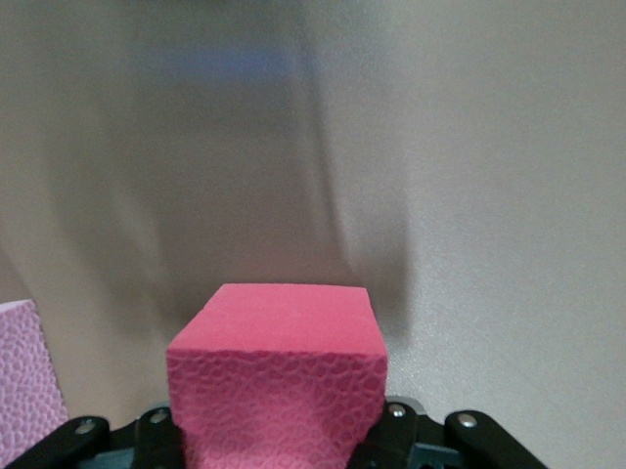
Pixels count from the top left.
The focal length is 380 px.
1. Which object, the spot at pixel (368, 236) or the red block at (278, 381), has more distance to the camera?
The spot at pixel (368, 236)
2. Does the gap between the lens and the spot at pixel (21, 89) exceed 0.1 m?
Yes
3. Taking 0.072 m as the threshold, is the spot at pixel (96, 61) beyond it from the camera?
Yes
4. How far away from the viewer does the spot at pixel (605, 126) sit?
Approximately 0.148 m
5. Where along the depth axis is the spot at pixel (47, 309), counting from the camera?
Approximately 0.165 m
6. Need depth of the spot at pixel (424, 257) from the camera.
Approximately 0.157 m
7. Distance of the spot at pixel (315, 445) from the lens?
Approximately 0.105 m
